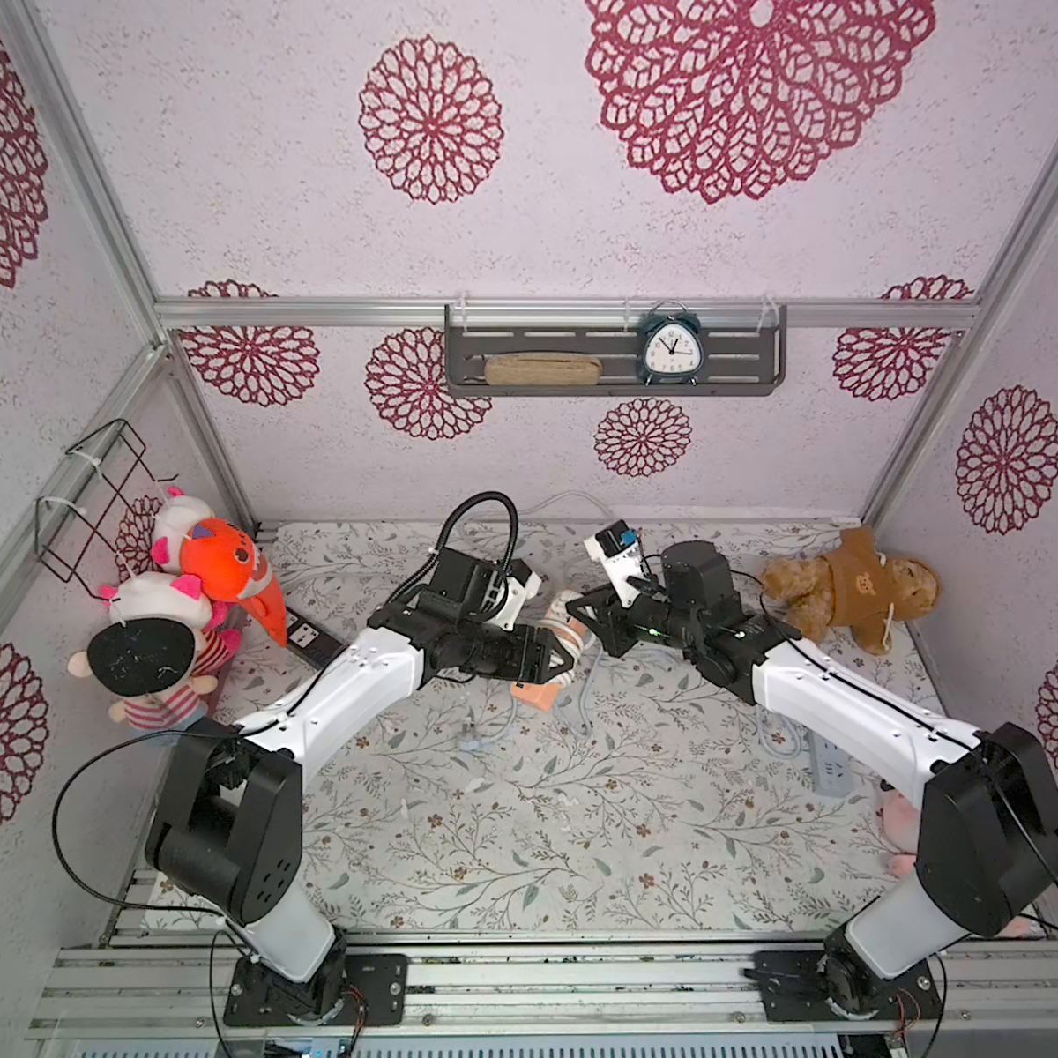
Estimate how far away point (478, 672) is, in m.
0.77
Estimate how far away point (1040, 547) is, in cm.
88.0
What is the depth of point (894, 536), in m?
1.23
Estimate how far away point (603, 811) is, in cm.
89.4
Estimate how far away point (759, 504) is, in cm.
127.1
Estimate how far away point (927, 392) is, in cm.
106.5
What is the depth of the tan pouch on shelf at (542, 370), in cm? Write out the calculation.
Edges: (484, 370), (600, 370)
Physical size ≈ 16.1 cm
Apparent size = 600 - 484 = 116 px
Focal length ≈ 660 px
Distance = focal length * physical size / apparent size = 660 * 16.1 / 116 = 91.6 cm
